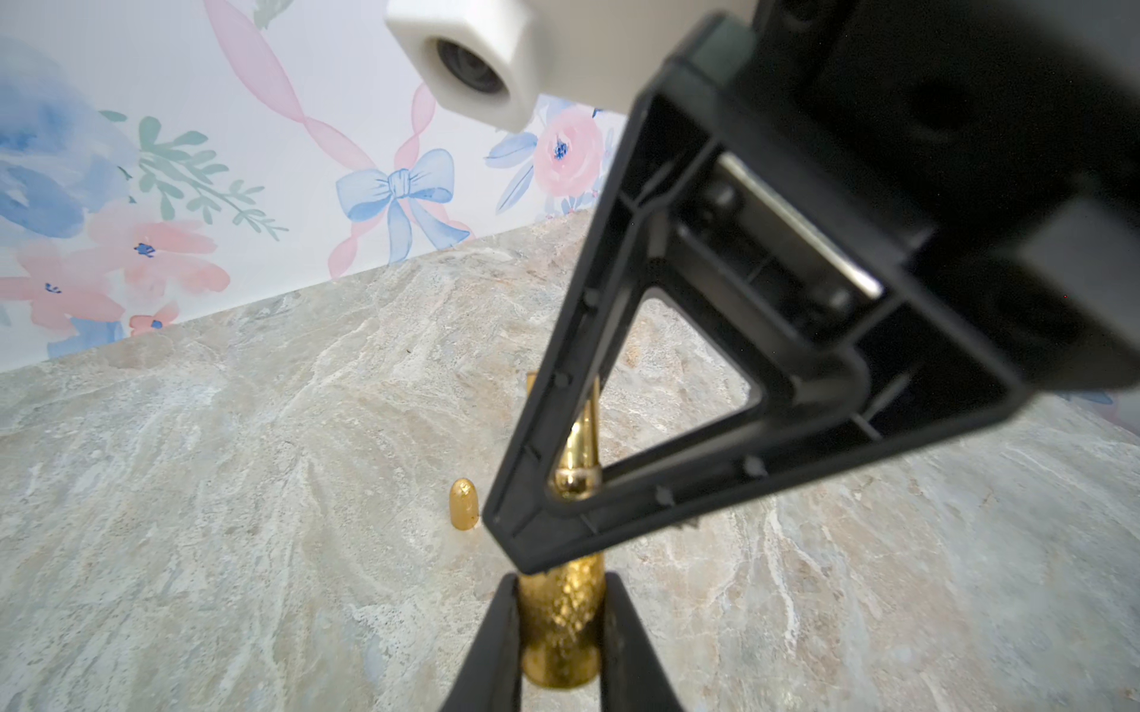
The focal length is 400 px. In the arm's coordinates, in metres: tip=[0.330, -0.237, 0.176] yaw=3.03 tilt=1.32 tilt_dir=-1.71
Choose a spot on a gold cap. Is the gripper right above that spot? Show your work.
Gold cap: at (465, 498)
Where the gripper would land: (562, 586)
Offset right in the image ~ -0.050 m
Offset up in the image ~ 0.100 m
Image right, in the arm's axes = (cos(yaw), sin(yaw)) = (cos(3.03), sin(3.03)) = (-0.994, 0.111)
Image up, in the arm's axes = (-sin(yaw), cos(yaw)) = (-0.111, -0.994)
Move = offset right * image right + offset up * image up = -0.050 * (-0.994, 0.111) + 0.100 * (-0.111, -0.994) = (0.039, -0.105) m
New position = tip + move = (0.330, -0.237) + (0.039, -0.105) = (0.369, -0.342) m
Length of the move = sqrt(0.039**2 + (-0.105)**2) = 0.112 m
Lined up (within 0.02 m)? 0.112 >= 0.02, so no
